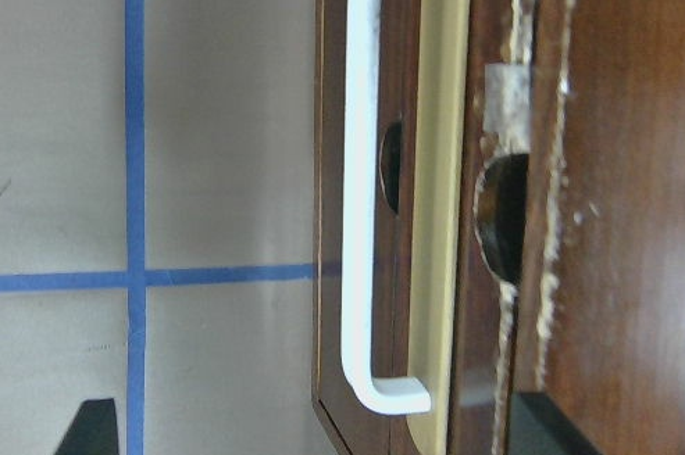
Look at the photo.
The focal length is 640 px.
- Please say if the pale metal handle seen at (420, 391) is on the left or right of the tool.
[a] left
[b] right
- [b] right
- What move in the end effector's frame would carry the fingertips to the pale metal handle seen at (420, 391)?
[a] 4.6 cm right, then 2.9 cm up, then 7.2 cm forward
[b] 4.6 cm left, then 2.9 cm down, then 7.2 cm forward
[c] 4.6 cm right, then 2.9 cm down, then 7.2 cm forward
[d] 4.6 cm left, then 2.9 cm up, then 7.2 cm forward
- [c] 4.6 cm right, then 2.9 cm down, then 7.2 cm forward
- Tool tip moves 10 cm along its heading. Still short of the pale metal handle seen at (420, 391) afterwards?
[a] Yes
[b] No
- [b] No
